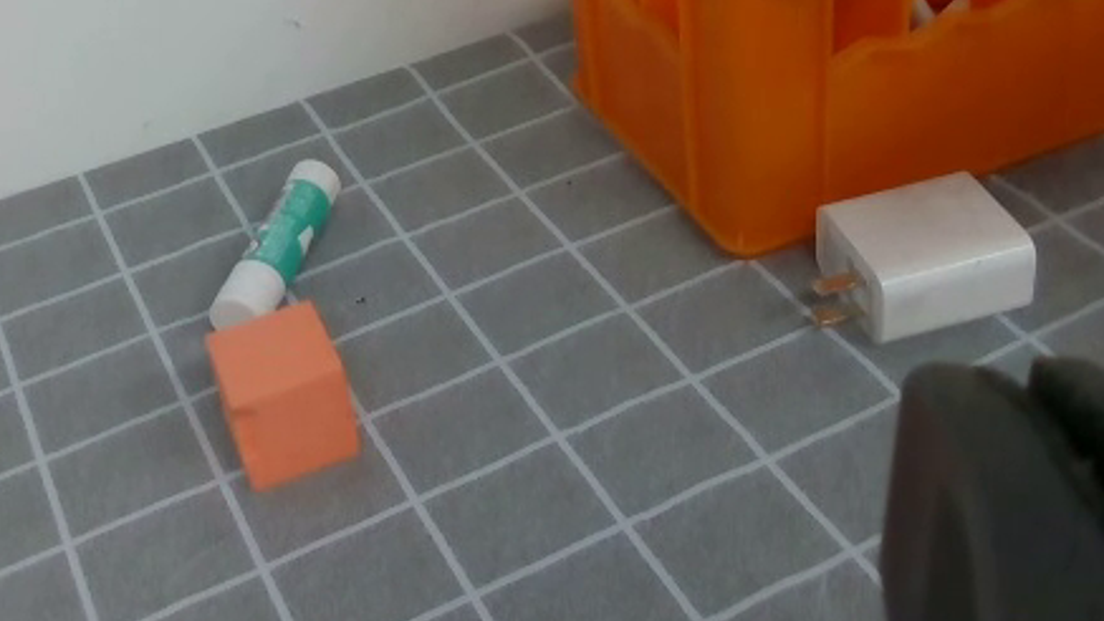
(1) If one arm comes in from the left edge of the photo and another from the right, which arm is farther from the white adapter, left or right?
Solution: left
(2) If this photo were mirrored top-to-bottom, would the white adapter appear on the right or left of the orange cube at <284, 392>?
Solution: right
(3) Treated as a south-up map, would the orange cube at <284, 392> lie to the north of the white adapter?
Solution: yes
